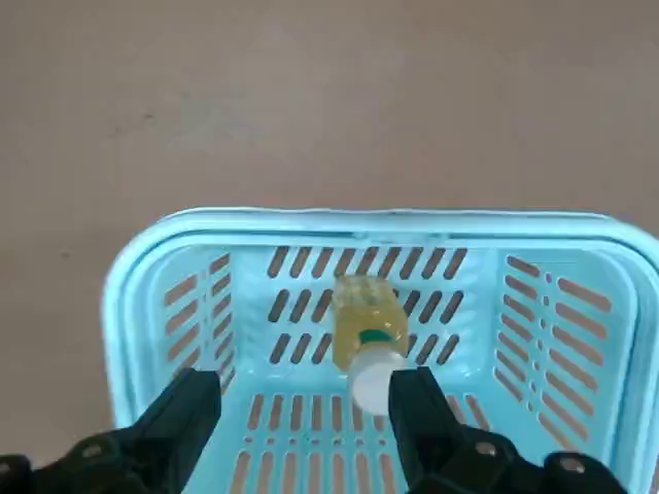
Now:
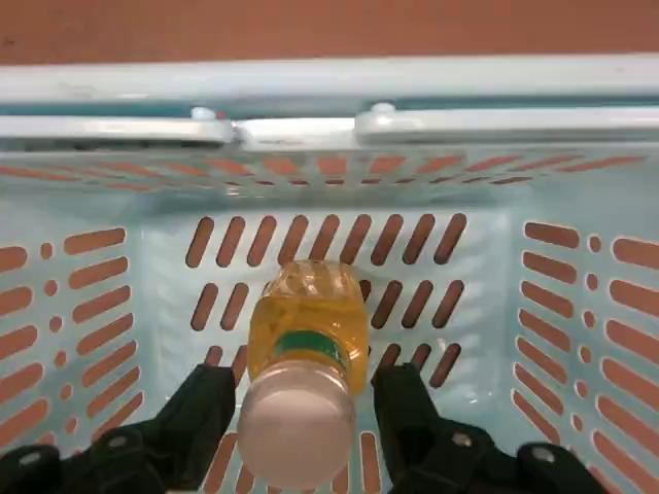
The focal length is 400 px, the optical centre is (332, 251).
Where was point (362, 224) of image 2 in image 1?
[394, 253]
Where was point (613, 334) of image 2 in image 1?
[555, 334]
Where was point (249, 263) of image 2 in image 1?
[313, 276]
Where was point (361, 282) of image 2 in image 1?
[393, 291]
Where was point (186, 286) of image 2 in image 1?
[267, 291]
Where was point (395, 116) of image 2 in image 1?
[449, 241]
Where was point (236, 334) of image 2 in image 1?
[301, 324]
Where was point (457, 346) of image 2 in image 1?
[457, 336]
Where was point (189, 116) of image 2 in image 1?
[354, 236]
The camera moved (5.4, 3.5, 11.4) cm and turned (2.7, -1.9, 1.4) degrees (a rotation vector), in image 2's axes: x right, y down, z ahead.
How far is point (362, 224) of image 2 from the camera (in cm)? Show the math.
In image 1: (394, 253)
Lens distortion: small
Corrected for the turn = (394, 253) rotated by (-2.7, 1.9, -1.4) degrees = (408, 270)
Shift in x = 408 − 362 = 46 px
Pixels from centre = 408 − 332 = 76 px
Depth = (focal length × move right − pixels from centre × move ahead) / shift = (400 × 5.4 − 76 × 11.4) / 46 = (2160 − 866.4) / 46 = 1293.6 / 46 = 28.1 cm
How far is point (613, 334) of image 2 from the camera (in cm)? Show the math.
In image 1: (555, 334)
Lens distortion: small
Corrected for the turn = (555, 334) rotated by (-2.7, 1.9, -1.4) degrees = (578, 350)
Shift in x = 578 − 613 = -35 px
Pixels from centre = 578 − 332 = 246 px
Depth = (focal length × move right − pixels from centre × move ahead) / shift = (400 × 5.4 − 246 × 11.4) / (-35) = (2160 − 2804.4) / (-35) = -644.4 / (-35) = 18.4 cm
